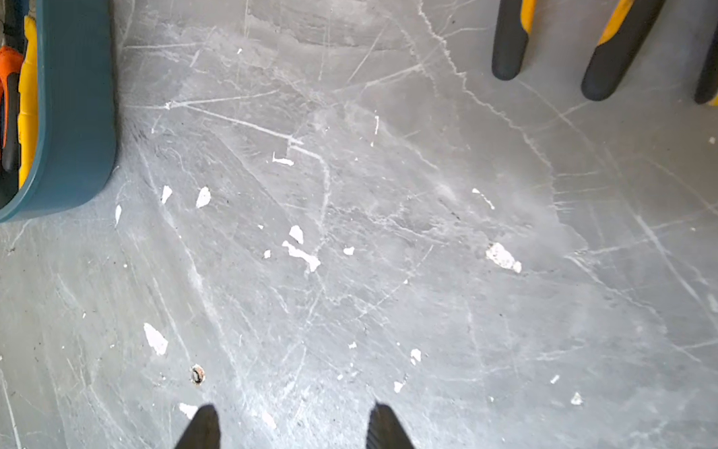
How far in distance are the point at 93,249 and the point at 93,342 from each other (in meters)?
0.06

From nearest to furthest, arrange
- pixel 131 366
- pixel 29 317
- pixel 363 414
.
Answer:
1. pixel 363 414
2. pixel 131 366
3. pixel 29 317

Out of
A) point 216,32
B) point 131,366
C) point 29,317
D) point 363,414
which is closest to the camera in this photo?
point 363,414

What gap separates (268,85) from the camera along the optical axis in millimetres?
251

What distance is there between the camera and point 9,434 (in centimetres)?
31.6

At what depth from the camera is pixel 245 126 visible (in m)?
0.26

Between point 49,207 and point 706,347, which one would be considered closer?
point 706,347

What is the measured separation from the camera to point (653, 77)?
0.20m

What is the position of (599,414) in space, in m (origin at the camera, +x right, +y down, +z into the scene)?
(0.093, 0.069, 0.211)

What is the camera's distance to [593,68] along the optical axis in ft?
0.64

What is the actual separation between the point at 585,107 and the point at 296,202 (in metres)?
0.14

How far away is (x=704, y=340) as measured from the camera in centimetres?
20.0

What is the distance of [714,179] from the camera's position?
198mm

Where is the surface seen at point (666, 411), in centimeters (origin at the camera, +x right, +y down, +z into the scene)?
(11.3, 6.4, 20.4)

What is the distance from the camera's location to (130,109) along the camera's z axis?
0.28 meters

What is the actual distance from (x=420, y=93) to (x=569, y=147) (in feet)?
0.22

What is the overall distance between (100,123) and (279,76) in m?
0.12

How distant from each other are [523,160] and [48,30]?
0.26m

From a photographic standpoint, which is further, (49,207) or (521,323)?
(49,207)

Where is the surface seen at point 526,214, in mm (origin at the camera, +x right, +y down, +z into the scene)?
(71, -6, 216)

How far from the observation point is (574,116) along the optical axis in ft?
0.69

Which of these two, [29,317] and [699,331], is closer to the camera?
[699,331]

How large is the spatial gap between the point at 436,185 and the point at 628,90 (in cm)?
8.4
